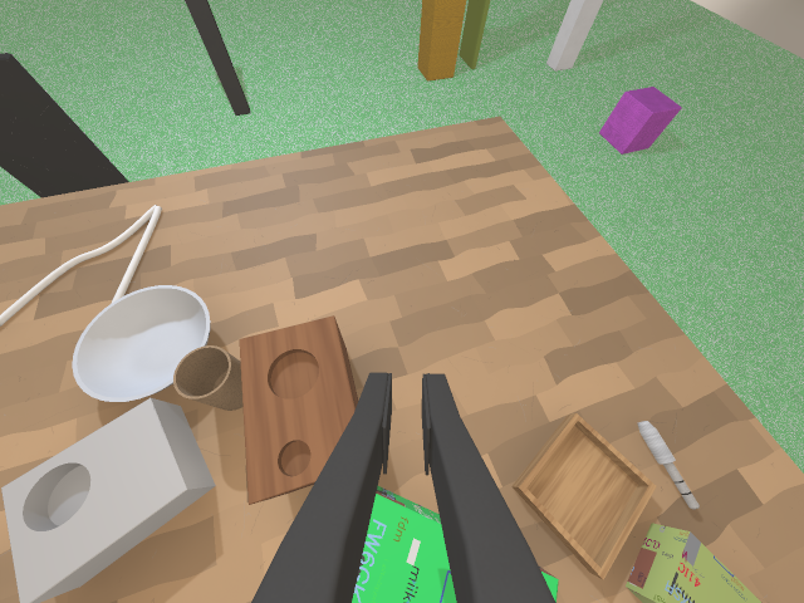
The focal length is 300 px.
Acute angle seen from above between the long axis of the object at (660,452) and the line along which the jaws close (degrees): 73
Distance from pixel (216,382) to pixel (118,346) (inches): 3.5
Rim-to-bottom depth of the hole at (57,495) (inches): 0.6
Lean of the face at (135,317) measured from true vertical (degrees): 45
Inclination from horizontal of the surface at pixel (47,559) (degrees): 0
